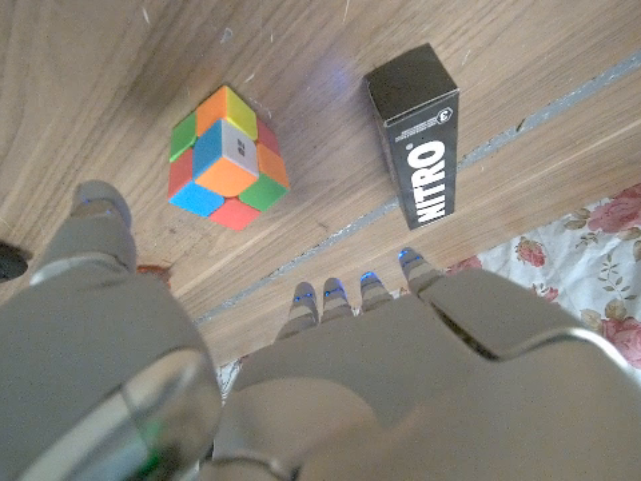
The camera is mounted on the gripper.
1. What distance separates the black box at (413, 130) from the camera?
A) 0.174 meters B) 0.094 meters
A)
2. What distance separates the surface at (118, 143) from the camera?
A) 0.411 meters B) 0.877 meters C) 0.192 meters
C)
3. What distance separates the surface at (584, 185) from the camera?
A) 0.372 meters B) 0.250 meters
A)
